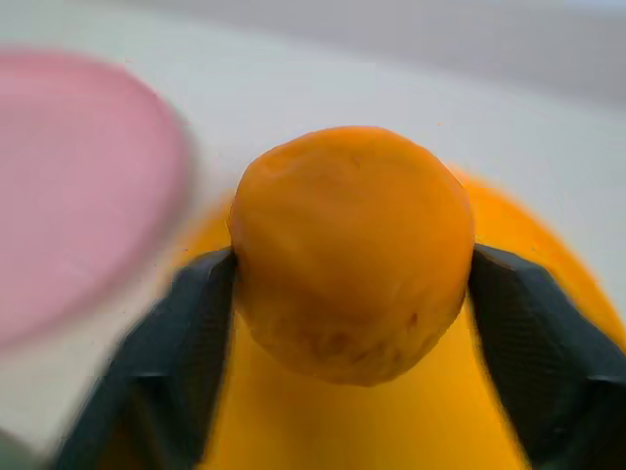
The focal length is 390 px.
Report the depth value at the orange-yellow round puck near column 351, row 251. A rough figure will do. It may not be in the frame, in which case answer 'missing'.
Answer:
From the viewpoint of this photo, the orange-yellow round puck near column 351, row 251 is 3 inches away.
